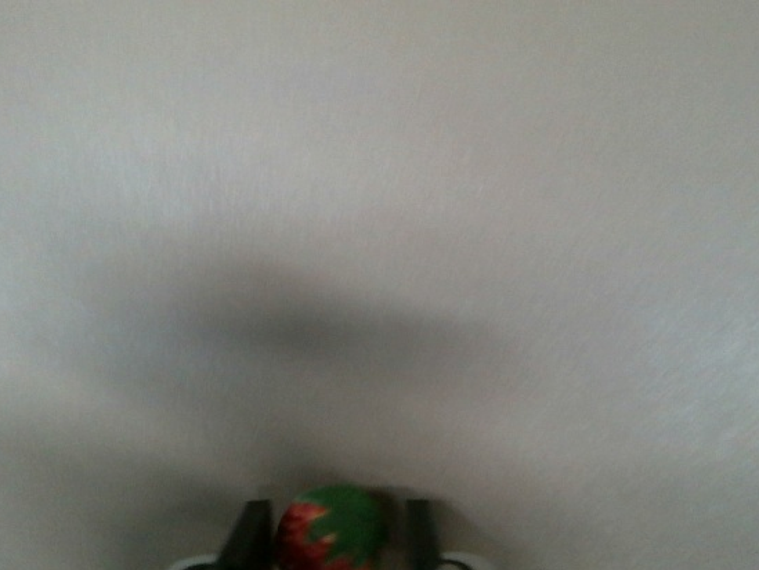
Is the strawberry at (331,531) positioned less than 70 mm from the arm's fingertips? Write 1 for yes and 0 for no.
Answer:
1
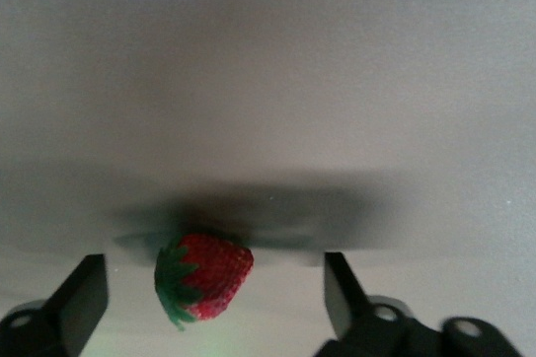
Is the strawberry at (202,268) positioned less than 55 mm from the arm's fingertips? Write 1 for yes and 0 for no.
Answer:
1
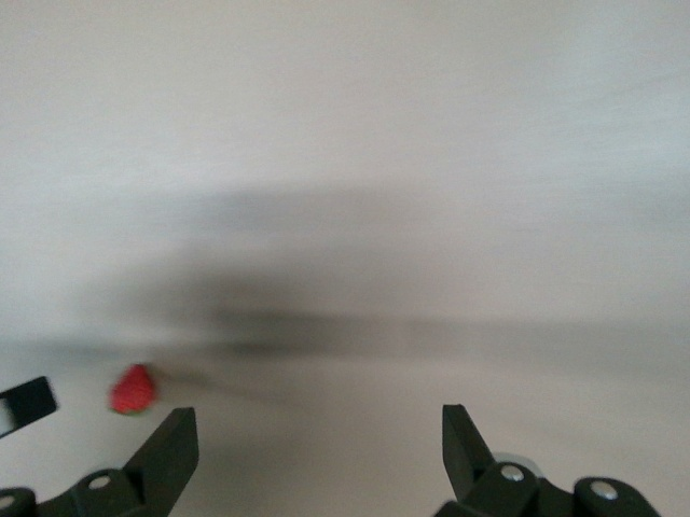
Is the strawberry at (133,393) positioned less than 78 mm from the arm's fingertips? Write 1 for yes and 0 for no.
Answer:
0
